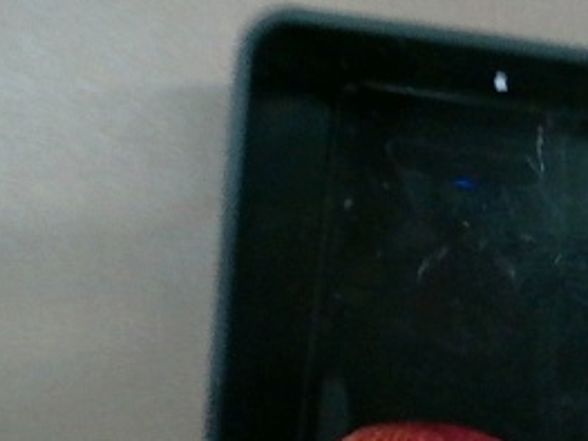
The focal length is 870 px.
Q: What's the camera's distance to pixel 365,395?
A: 333 mm
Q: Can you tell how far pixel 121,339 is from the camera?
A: 354 mm
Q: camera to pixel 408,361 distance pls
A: 328 mm
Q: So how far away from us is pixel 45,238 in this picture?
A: 357 mm
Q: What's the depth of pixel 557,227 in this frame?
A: 311 mm
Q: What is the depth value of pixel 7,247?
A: 361 mm
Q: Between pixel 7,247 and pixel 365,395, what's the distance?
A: 150 mm
